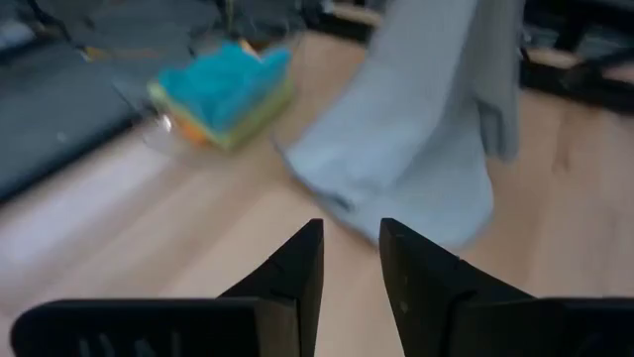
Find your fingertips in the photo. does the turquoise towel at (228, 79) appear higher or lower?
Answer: Higher.
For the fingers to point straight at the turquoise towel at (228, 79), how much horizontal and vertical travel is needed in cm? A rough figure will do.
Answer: Left 14 cm; up 4 cm.
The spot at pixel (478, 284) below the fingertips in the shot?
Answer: Yes.
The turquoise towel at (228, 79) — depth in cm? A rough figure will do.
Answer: Approx. 46 cm.
